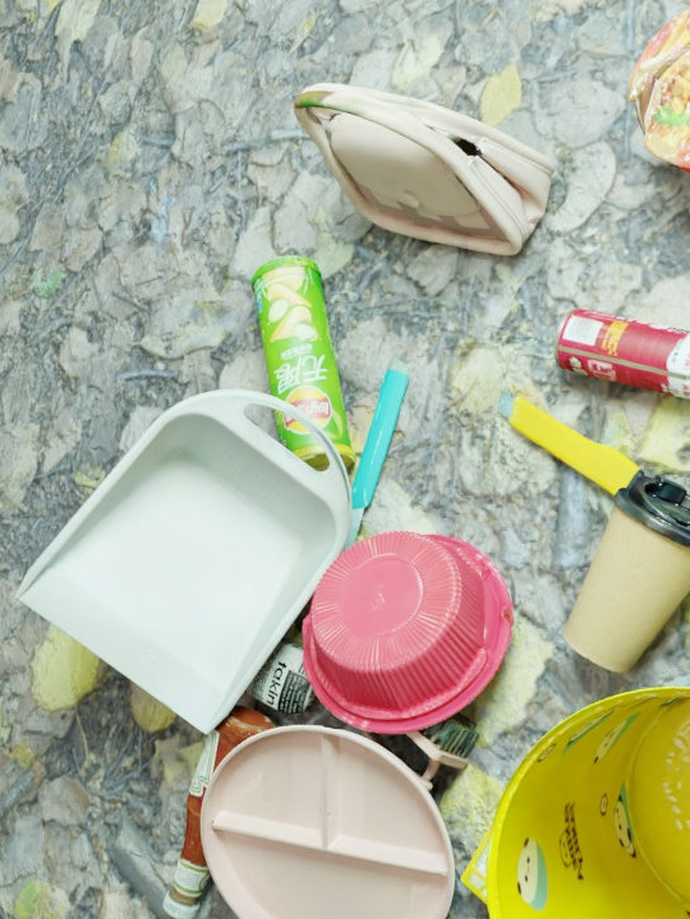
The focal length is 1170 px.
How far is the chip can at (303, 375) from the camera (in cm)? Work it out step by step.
Opposite edges: (280, 257), (321, 469)
Physical span across the line of sight ≈ 21.0 cm
Span in the image = √((321 - 280)² + (469 - 257)²) = 216 px
Distance from the camera = focal length × physical span / span in the image = 1170 × 21.0 / 216 = 113.8 cm
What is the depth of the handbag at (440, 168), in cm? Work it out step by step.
Opposite edges: (293, 109), (554, 175)
Physical span across the line of sight ≈ 23.2 cm
Span in the image = √((554 - 293)² + (175 - 109)²) = 269 px
Distance from the camera = focal length × physical span / span in the image = 1170 × 23.2 / 269 = 100.9 cm
